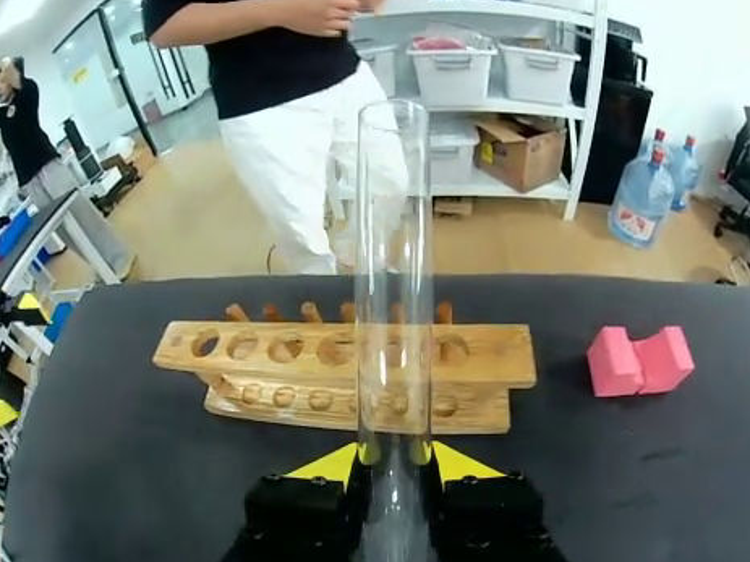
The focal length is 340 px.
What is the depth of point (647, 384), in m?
0.222
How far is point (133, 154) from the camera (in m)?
2.556
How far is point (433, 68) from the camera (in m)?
0.920
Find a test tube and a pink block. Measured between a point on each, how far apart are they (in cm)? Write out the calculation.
Test tube: pixel (396, 211), depth ≈ 9.3 cm
Pink block: pixel (614, 366), depth ≈ 21.2 cm
Difference across the image ≈ 16.5 cm
Depth difference = 21.2 − 9.3 = 11.9 cm
Distance = √(difference across the image² + depth difference²) = √(16.5² + 11.9²) = 20.3 cm
